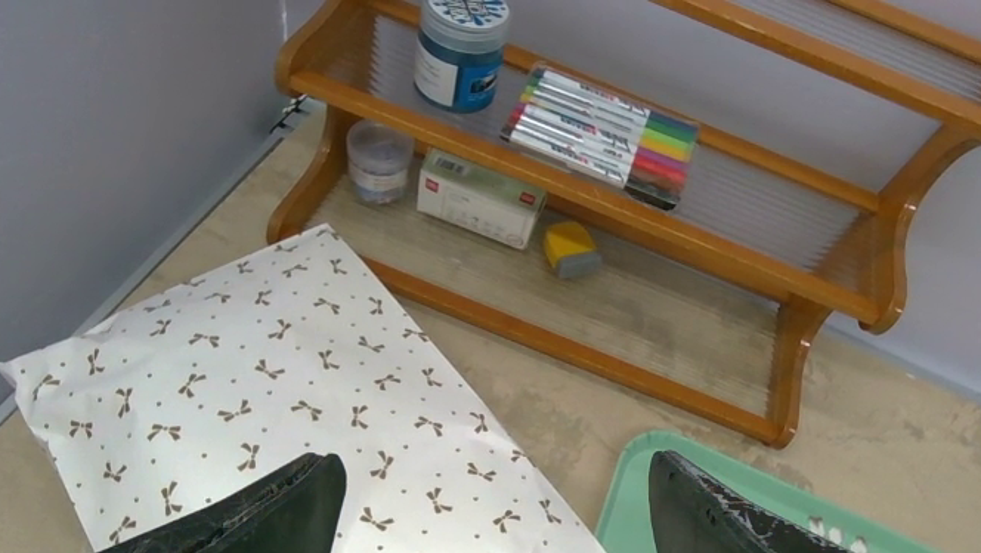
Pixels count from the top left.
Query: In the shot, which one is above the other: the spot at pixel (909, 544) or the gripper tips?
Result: the gripper tips
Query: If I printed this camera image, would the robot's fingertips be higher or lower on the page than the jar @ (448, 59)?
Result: lower
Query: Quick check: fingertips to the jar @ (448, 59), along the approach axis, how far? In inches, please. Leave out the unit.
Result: 15
